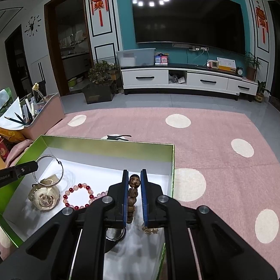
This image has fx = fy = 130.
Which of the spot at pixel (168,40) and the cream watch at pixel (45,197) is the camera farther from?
It's the spot at pixel (168,40).
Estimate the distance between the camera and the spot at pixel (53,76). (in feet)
It's 6.3 feet away.
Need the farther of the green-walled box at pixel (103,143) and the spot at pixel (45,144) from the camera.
The farther one is the spot at pixel (45,144).
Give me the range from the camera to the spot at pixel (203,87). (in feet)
5.0 feet.
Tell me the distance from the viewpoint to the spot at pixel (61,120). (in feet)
Roughly 1.4 feet.
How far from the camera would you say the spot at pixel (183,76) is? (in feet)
Roughly 5.1 feet.
